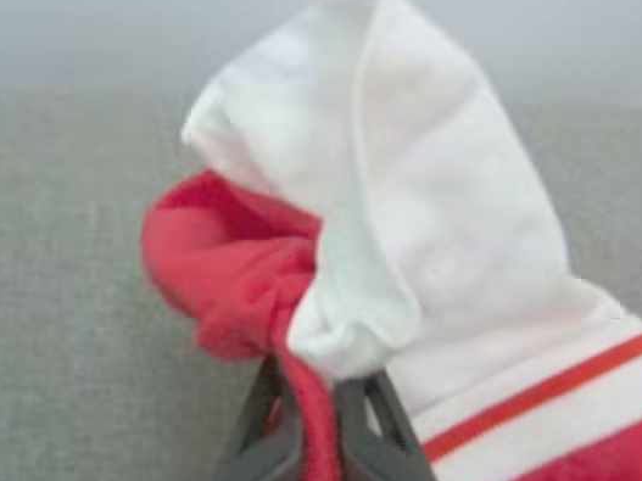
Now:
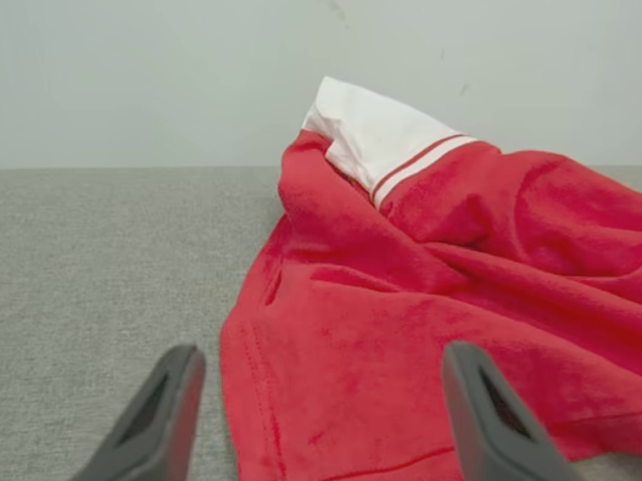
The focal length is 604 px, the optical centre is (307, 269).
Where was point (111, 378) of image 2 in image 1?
out of view
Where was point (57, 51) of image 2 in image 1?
out of view
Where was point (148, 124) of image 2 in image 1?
out of view
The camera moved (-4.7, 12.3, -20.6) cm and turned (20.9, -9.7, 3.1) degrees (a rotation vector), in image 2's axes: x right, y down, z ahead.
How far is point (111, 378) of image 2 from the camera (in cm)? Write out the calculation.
In image 1: out of view, so can't triangulate
Estimated depth: about 23.3 cm
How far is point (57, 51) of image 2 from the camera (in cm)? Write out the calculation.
In image 1: out of view, so can't triangulate
Estimated depth: about 62.6 cm
